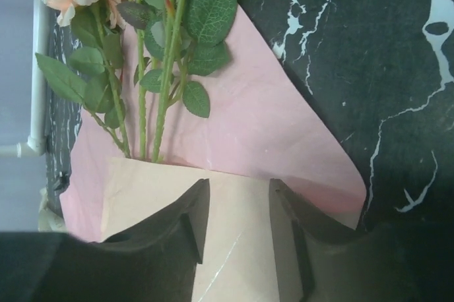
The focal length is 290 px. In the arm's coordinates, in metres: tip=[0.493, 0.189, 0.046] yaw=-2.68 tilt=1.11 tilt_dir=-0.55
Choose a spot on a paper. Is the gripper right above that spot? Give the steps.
Paper: at (262, 138)
Spot straight below the gripper: (269, 179)
Offset right in the picture ≈ -0.004 m
Offset up in the picture ≈ 0.023 m
Picture right, in the arm's axes = (cos(yaw), sin(yaw)) = (cos(-2.68), sin(-2.68)) = (-0.895, -0.445)
Picture up, in the arm's axes = (-sin(yaw), cos(yaw)) = (0.445, -0.895)
Move = offset right × picture right + offset up × picture up = -0.004 × (-0.895, -0.445) + 0.023 × (0.445, -0.895) = (0.014, -0.019) m
New position = tip + move = (0.493, 0.189) + (0.014, -0.019) = (0.507, 0.170) m
Distance to move = √(0.014² + (-0.019)²) = 0.024 m
Lined up (within 0.02 m)? 0.024 ≥ 0.02, so no
